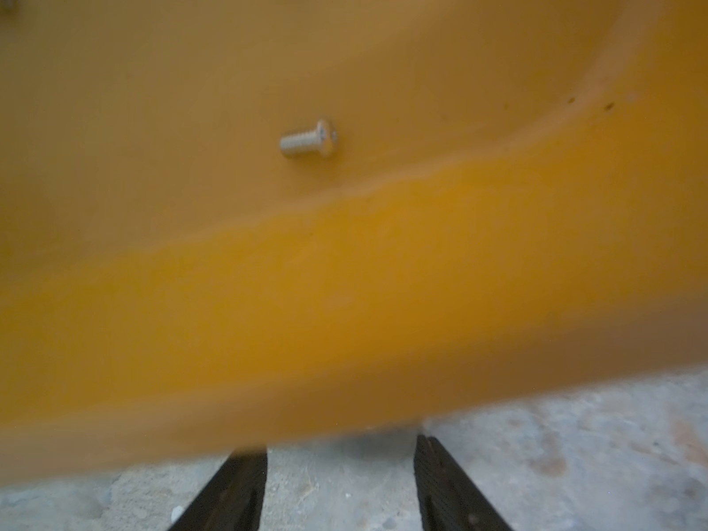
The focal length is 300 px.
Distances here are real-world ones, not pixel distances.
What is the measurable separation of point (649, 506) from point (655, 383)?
43 millimetres

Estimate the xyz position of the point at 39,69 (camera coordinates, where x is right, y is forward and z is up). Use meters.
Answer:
(-0.078, 0.072, 0.045)

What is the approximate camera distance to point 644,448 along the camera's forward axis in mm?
92

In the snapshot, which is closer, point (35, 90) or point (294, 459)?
point (35, 90)

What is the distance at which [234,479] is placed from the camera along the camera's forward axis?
2.74 inches

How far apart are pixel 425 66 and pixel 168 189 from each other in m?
0.070

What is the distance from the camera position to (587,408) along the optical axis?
0.090 meters

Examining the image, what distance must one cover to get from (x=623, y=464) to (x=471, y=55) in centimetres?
12.0

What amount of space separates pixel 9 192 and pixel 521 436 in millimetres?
163

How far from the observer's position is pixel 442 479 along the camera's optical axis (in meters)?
0.071

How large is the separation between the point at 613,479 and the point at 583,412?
1.04 inches

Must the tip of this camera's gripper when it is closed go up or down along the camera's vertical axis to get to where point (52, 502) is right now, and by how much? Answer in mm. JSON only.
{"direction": "down", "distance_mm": 33}

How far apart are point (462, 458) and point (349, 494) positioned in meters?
0.040

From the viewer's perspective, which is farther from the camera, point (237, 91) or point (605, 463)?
point (605, 463)

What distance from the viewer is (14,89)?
0.073 metres

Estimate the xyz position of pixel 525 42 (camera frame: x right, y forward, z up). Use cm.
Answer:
(3.7, 6.8, 4.5)

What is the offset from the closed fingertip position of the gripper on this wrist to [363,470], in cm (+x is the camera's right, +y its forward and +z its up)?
(0.7, 0.5, -1.1)

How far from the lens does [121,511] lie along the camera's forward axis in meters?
0.108

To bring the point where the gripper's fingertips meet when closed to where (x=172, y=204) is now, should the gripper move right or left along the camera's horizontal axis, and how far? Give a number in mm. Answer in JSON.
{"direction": "left", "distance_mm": 45}

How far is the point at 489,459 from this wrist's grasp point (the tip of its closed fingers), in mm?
47

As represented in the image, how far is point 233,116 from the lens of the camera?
7.4cm

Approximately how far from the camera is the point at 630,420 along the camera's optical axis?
9.0cm

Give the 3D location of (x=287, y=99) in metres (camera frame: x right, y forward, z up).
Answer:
(-0.016, 0.072, 0.037)

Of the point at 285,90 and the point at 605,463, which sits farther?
the point at 605,463

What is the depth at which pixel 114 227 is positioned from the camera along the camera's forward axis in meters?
0.080
